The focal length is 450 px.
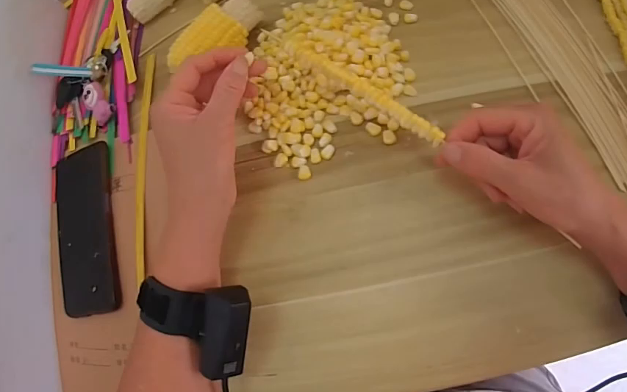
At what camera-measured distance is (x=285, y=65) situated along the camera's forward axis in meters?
0.385

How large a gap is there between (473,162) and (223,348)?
21.4 centimetres

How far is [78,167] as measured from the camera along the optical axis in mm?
406

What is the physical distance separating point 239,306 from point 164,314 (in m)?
0.059

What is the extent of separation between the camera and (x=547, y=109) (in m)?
0.267

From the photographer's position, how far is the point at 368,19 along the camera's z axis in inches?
14.84

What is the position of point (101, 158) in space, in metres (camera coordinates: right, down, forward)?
(-0.204, -0.037, 0.399)

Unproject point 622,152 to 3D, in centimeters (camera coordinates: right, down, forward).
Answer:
(26.0, -4.0, 31.6)

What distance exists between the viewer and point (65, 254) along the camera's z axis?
389 millimetres

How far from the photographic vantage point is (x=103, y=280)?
369 millimetres

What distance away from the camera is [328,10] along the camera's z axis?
15.31 inches

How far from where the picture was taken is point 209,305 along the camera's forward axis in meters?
0.300

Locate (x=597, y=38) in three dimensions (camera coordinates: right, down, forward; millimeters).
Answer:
(262, -152, 342)

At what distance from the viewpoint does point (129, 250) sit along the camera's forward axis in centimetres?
37.6

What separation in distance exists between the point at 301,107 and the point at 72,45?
28.5 centimetres
